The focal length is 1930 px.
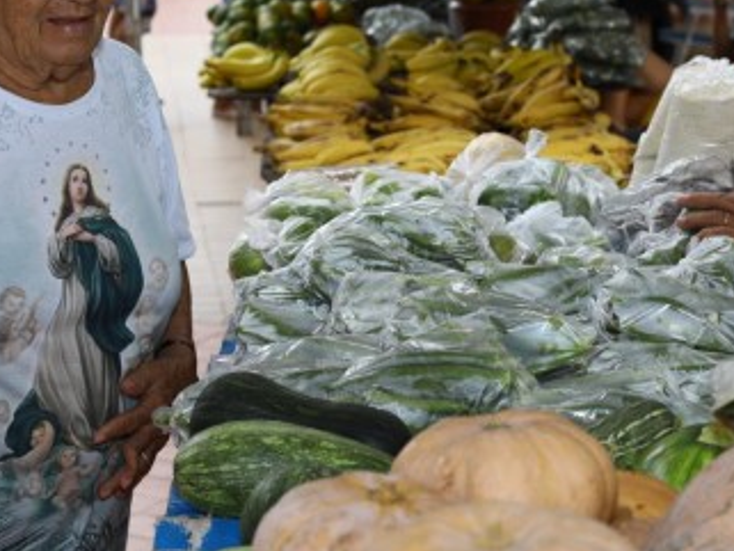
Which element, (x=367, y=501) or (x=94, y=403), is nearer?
(x=367, y=501)

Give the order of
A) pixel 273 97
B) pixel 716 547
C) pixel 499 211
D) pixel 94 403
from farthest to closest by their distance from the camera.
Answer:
1. pixel 273 97
2. pixel 499 211
3. pixel 94 403
4. pixel 716 547

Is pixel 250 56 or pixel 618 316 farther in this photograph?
pixel 250 56

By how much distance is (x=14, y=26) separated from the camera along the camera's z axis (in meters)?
3.11

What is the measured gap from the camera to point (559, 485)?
2177 mm

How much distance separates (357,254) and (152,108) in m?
0.74

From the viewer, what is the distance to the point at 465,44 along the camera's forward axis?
811 centimetres

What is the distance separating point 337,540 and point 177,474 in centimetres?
99

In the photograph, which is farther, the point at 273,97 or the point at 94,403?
the point at 273,97

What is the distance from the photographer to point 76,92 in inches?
127

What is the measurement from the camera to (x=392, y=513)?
2075 mm

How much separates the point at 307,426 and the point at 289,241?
5.09 feet

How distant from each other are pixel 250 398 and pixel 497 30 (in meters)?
6.34

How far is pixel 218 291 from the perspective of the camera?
8448 mm

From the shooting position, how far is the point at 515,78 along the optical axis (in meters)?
7.47

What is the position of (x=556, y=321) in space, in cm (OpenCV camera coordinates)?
(34, 8, 345)

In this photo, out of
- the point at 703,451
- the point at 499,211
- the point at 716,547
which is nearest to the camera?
the point at 716,547

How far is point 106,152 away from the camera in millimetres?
3244

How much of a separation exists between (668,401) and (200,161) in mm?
8224

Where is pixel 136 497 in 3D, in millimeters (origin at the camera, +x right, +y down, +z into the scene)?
(-708, 682, 6059)

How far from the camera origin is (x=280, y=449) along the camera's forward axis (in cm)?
286

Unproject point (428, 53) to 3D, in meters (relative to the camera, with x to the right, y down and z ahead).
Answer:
(0.25, -0.90, 7.85)

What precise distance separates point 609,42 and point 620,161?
1.79 m
